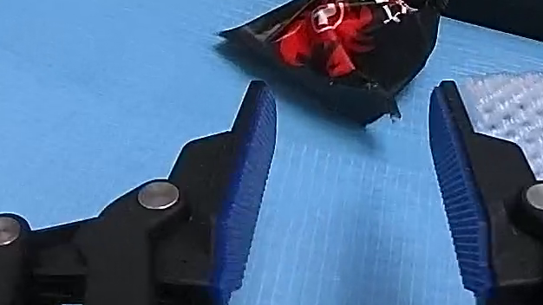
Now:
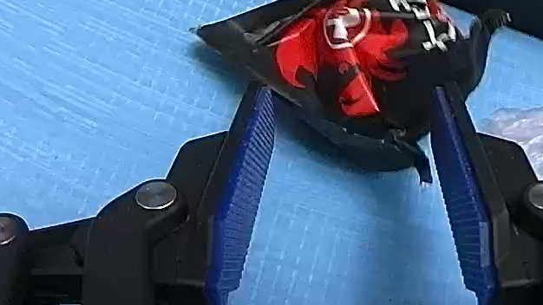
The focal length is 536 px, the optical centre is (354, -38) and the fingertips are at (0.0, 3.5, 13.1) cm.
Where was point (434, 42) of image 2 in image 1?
[391, 18]
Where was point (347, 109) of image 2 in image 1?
[332, 71]
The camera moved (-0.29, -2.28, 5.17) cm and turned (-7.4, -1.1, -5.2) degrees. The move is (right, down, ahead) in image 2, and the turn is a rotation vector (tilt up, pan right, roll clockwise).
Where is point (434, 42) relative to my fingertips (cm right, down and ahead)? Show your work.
Match in image 1: (391, 18)
Lens distortion: small
Corrected for the turn = (391, 18) rotated by (7.4, 1.1, 5.2) degrees = (399, -48)
Shift in y = -48 - 42 = -90 px
Pixels from centre = -48 - (-38) = -10 px
Depth = (focal length * move down - pixels from centre * move ahead) / shift = (536 * (-2.28) - (-10) * 5.17) / (-90) = (-1222.08 - (-51.7)) / (-90) = -1170.38 / (-90) = 13.0 cm
Right of the camera = (x - centre x) * depth / focal length = (434 - 354) * 13.0 / 536 = 1.9 cm
Down from the camera = (y - centre y) * depth / focal length = (42 - (-38)) * 13.0 / 536 = 1.9 cm
Offset = (right, down, depth) - fingertips = (1.9, 1.9, 13.0) - (0.0, 3.5, 13.1) = (1.9, -1.6, -0.1) cm
If I closed now, would that point be between the fingertips? maybe
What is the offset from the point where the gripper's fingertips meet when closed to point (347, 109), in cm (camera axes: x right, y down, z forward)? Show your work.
Match in image 1: (332, 71)
Lens distortion: small
Corrected for the turn = (332, 71) rotated by (7.4, 1.1, 5.2) degrees = (336, -2)
Shift in y = -2 - 109 = -111 px
Pixels from centre = -2 - (-38) = 36 px
Depth = (focal length * move down - pixels from centre * move ahead) / shift = (536 * (-2.28) - 36 * 5.17) / (-111) = (-1222.08 - 186.12) / (-111) = -1408.2 / (-111) = 12.7 cm
Right of the camera = (x - centre x) * depth / focal length = (347 - 354) * 12.7 / 536 = -0.2 cm
Down from the camera = (y - centre y) * depth / focal length = (109 - (-38)) * 12.7 / 536 = 3.5 cm
Offset = (right, down, depth) - fingertips = (-0.2, 3.5, 12.7) - (0.0, 3.5, 13.1) = (-0.2, 0.0, -0.4) cm
If I closed now, would that point be between the fingertips? yes
